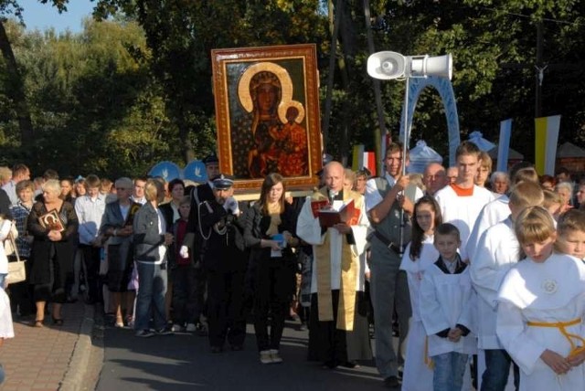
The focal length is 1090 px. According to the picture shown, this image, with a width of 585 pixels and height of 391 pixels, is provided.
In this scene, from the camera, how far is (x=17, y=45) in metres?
55.2

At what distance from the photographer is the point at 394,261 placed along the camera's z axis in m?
9.60

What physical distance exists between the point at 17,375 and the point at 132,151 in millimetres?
38871

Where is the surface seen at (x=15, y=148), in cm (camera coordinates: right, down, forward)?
(-855, -145, 3344)

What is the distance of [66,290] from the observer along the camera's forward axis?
13.9m

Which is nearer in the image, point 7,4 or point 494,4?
point 494,4

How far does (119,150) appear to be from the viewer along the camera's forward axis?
44.8 metres

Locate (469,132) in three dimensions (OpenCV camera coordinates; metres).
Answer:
(5.38, -1.93, 33.00)

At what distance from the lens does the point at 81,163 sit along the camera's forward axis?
38.4 meters

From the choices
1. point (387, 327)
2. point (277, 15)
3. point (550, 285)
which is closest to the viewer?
point (550, 285)

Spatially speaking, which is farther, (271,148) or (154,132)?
(154,132)

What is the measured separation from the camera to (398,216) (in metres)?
9.65

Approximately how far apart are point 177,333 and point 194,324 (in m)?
0.27

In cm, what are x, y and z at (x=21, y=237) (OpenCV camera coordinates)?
(-346, 54, 1384)

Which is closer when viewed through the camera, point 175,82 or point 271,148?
point 271,148

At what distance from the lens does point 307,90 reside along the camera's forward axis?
1409 cm

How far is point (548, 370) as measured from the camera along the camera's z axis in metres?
6.02

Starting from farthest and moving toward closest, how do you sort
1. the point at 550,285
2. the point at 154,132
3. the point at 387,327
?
1. the point at 154,132
2. the point at 387,327
3. the point at 550,285

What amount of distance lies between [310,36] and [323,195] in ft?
65.2

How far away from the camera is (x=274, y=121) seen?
46.4 feet

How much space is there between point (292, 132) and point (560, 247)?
27.1 ft

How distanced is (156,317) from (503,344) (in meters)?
7.43

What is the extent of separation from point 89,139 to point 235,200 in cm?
2717
